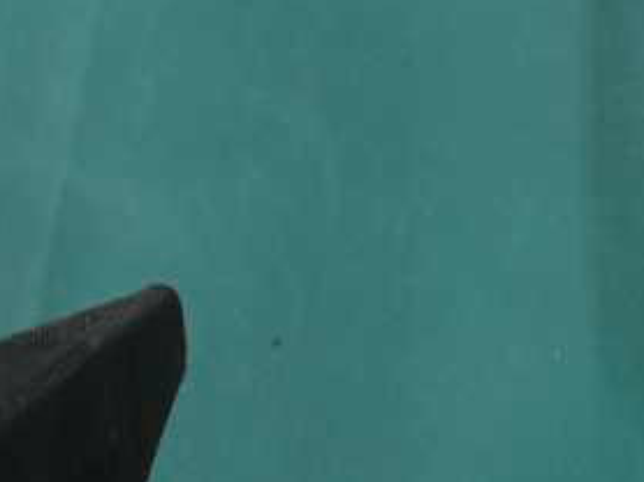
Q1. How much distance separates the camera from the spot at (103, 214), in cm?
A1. Approximately 36.7 cm

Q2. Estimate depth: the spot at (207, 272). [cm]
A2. Approximately 35.9 cm

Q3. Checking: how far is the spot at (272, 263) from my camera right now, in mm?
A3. Approximately 360 mm

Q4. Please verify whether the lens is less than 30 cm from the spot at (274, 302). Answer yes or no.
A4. No

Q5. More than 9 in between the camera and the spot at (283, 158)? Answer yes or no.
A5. Yes

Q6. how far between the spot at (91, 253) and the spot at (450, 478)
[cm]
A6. Approximately 10.1 cm

